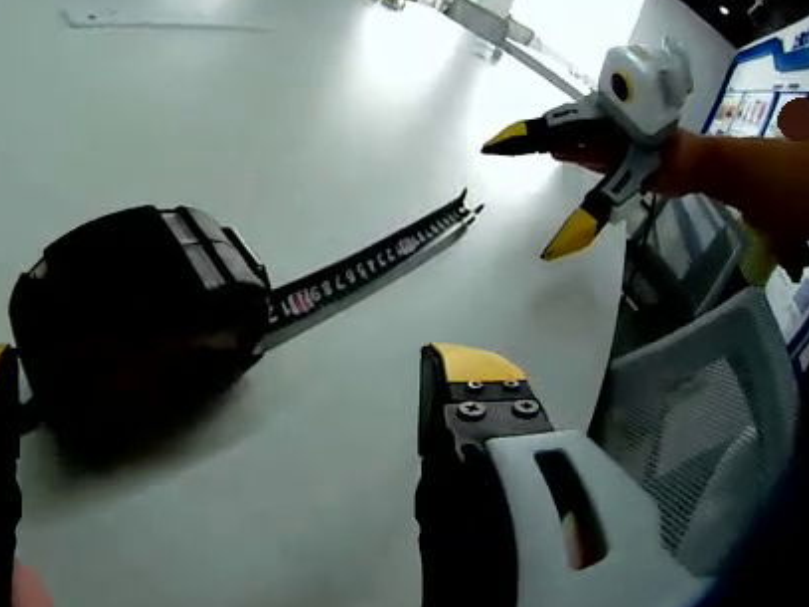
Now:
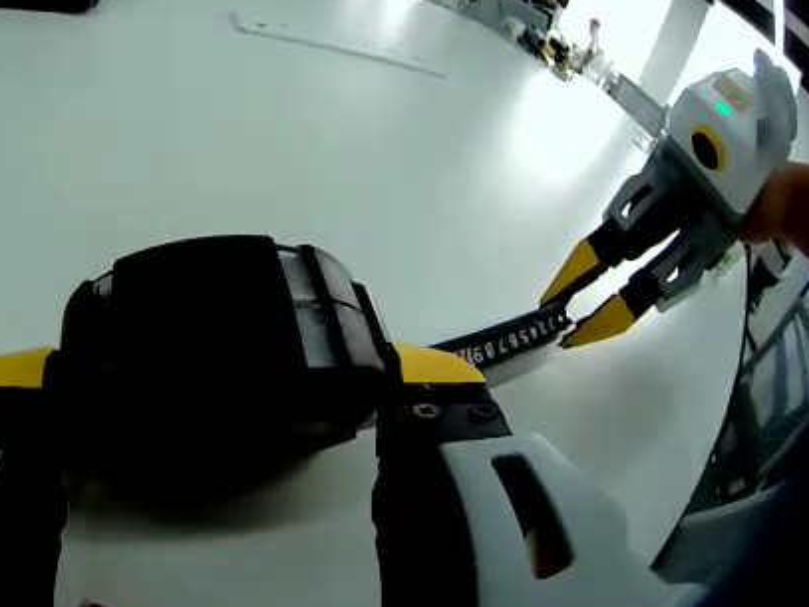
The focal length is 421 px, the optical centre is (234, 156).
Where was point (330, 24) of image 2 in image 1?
[163, 2]
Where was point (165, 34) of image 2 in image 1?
[9, 45]
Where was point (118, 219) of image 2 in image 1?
[17, 233]
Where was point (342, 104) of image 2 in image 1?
[186, 78]
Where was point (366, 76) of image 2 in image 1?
[203, 46]
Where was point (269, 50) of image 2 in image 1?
[108, 40]
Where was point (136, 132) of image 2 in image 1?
[7, 148]
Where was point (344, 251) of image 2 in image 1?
[219, 211]
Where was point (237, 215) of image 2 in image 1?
[118, 202]
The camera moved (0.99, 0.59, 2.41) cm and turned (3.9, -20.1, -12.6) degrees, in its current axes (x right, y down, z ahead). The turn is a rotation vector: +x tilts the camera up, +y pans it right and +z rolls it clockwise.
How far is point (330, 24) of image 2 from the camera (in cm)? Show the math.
Same point in image 1: (163, 2)
Lens distortion: too large to triangulate
Depth ≈ 57.0 cm
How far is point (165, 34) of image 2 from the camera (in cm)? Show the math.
Same point in image 1: (9, 45)
Lens distortion: too large to triangulate
Depth ≈ 39.6 cm
